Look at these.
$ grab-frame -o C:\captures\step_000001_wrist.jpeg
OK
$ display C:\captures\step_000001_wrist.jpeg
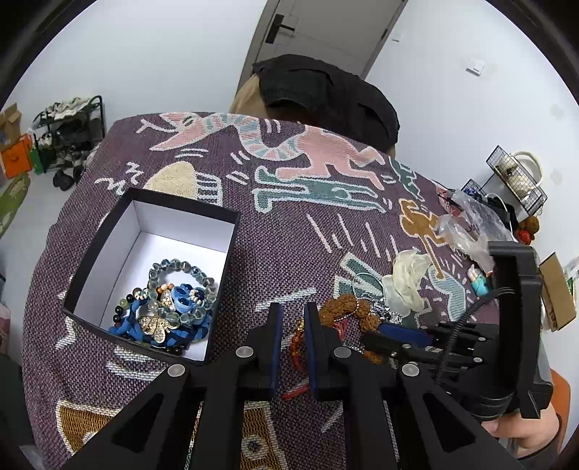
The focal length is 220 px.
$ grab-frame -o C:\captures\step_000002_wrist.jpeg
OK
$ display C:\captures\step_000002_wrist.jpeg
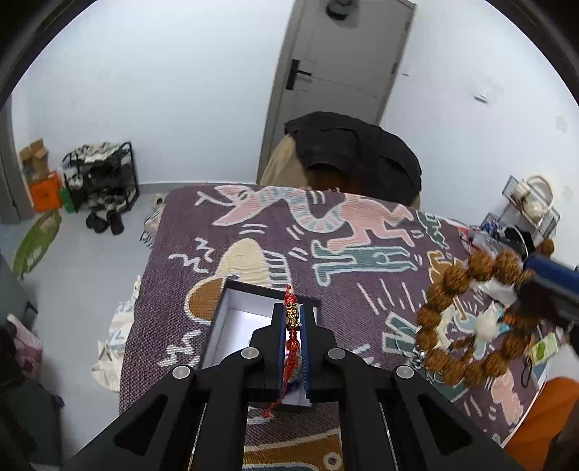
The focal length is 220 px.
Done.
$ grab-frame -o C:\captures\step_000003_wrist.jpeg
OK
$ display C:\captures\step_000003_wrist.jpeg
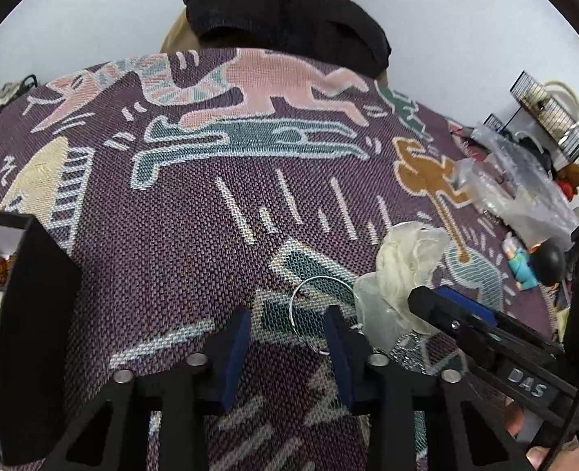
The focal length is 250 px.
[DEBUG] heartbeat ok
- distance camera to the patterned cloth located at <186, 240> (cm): 14.7
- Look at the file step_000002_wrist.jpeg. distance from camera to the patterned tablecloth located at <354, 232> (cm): 43.6
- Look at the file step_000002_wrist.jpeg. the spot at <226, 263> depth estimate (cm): 31.3
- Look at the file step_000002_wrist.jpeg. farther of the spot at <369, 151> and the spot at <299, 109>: spot at <299, 109>
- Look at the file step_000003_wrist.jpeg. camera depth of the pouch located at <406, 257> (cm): 16.2
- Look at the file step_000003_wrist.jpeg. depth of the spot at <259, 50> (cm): 26.0
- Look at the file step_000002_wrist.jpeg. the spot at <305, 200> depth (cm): 44.4
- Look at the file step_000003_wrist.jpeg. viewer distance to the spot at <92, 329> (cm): 10.1
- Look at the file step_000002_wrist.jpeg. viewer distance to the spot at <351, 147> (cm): 59.8
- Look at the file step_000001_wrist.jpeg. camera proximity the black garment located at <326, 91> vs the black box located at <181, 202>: black box
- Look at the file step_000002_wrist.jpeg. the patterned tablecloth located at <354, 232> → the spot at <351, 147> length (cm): 32.0
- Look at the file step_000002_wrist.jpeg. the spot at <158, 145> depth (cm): 129.9
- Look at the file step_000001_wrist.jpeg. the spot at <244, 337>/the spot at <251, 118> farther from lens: spot at <251, 118>
